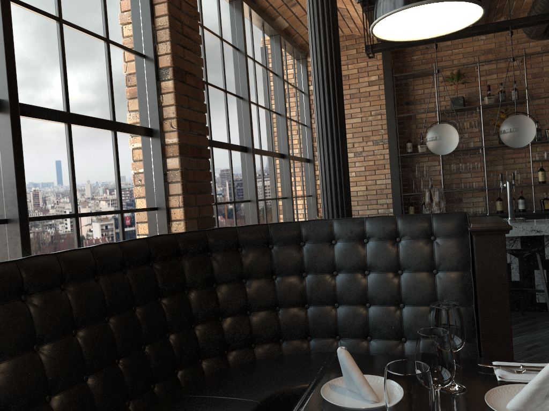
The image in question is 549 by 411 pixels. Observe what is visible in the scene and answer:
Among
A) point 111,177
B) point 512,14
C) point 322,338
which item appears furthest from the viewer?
point 512,14

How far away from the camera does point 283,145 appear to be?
6.10 m

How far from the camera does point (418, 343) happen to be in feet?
3.72

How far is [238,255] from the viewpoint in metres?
2.62

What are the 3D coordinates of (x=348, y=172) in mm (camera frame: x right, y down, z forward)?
(489, -219, 3152)

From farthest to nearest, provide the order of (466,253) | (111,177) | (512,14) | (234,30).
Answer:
(512,14)
(234,30)
(111,177)
(466,253)

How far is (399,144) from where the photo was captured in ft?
23.7

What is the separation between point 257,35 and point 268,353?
4084 mm

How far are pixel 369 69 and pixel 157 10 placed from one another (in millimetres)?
4274

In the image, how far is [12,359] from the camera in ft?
4.91

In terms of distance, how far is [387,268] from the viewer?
2.54m

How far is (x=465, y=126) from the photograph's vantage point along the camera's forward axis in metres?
6.60

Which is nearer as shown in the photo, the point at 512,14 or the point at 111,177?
the point at 111,177

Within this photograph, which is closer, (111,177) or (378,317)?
(378,317)

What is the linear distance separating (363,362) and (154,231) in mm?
2057

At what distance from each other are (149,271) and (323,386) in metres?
1.12

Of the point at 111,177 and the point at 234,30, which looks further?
the point at 234,30

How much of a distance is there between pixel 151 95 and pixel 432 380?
2808mm

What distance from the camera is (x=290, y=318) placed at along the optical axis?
2.61 m

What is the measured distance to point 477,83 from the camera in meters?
6.82

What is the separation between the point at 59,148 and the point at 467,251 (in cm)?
220

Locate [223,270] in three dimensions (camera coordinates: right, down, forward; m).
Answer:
(-0.27, 0.35, 2.55)

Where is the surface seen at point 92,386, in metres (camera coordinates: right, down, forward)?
(-0.68, 0.67, 1.77)
